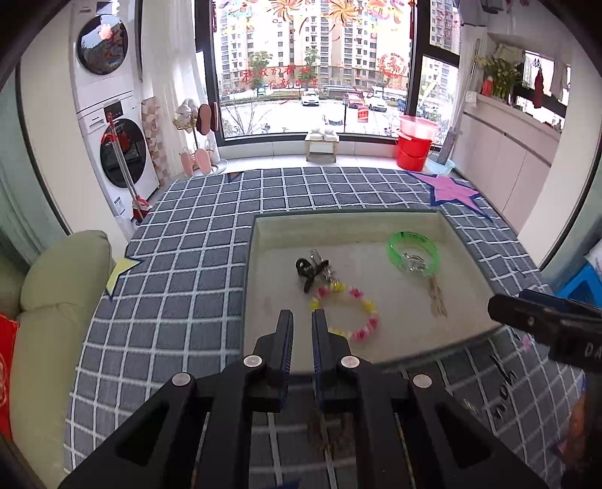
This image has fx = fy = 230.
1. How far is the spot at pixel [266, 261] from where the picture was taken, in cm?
28.9 centimeters
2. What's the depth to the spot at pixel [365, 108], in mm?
1701 millimeters
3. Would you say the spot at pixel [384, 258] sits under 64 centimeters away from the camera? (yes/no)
Yes
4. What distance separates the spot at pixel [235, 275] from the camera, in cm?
27.6 centimeters
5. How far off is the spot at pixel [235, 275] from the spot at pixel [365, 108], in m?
2.056 meters
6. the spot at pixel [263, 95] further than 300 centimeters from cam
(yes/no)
No
